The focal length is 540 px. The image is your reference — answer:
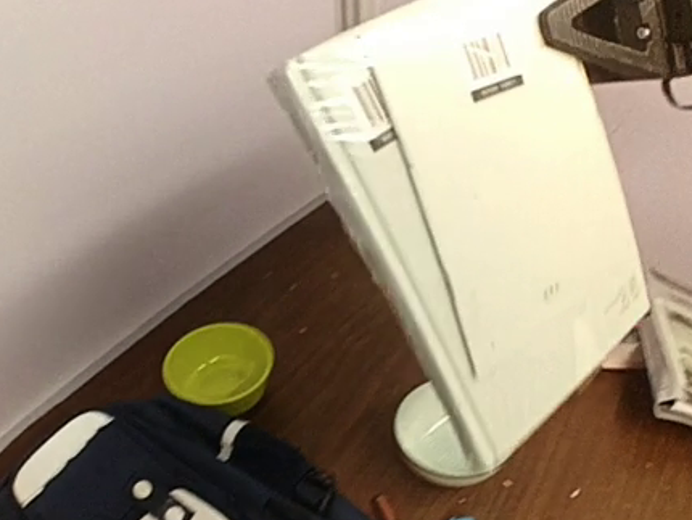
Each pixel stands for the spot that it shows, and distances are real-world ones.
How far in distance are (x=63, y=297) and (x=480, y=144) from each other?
0.515m

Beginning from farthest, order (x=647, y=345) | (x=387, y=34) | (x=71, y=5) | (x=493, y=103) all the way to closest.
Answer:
(x=647, y=345)
(x=71, y=5)
(x=493, y=103)
(x=387, y=34)

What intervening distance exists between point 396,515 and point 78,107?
51.2 centimetres

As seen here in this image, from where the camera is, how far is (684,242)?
2.223 ft

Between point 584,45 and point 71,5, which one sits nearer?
point 584,45

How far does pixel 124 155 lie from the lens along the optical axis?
58.1 cm

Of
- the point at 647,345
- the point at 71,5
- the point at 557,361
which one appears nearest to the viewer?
the point at 557,361

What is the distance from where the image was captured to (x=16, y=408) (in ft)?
1.743

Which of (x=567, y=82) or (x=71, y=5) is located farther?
(x=71, y=5)

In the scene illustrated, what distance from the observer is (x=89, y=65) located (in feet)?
1.652

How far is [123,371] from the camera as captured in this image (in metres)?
0.595

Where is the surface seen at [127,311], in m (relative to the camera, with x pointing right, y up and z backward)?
(-0.278, -0.062, -0.651)

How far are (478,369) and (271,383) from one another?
14.88 inches

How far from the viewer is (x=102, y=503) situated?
1.218 feet

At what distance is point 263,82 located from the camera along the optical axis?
0.733 meters

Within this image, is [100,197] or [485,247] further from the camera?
[100,197]

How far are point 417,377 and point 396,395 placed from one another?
35 mm

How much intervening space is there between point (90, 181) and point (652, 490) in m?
0.673

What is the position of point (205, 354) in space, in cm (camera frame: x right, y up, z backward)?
(-15.7, -10.4, -58.2)

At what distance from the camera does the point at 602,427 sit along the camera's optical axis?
1.676 feet

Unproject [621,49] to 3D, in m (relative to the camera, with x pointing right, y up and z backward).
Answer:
(0.134, 0.107, -0.232)

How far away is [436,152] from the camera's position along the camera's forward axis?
0.208m

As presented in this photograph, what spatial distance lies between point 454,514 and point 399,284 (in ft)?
1.067
